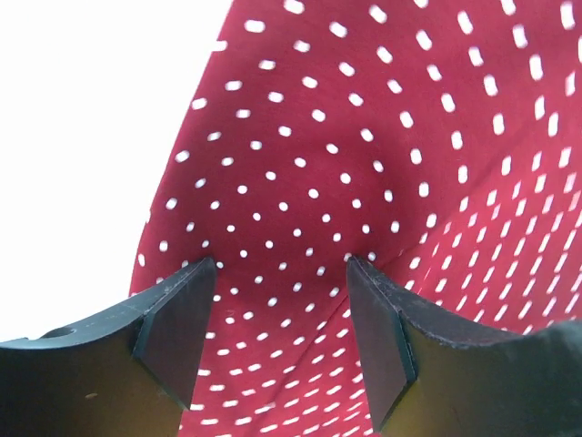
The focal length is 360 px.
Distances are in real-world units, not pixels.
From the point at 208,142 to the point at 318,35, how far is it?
0.05m

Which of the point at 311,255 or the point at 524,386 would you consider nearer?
the point at 524,386

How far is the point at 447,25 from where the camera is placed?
11.2cm

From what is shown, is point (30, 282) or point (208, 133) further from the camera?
point (30, 282)

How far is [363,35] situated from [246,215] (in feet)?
0.24

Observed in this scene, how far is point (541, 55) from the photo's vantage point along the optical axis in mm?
119

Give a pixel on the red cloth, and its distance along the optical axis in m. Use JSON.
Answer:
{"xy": [382, 137], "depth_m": 0.128}

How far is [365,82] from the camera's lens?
4.70 inches

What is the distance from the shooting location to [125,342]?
7.2cm

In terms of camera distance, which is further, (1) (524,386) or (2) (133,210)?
(2) (133,210)

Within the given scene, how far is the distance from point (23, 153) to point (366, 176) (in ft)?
0.41

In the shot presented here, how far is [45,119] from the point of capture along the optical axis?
0.12 metres

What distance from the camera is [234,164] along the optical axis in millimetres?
128

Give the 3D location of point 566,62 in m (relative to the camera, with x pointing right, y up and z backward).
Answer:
(0.093, 0.055, -0.121)

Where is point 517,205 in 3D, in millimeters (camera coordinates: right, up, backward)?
(92, 8, -145)

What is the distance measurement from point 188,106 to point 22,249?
0.09m

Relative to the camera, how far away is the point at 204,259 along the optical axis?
138 mm

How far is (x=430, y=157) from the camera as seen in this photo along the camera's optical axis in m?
0.13
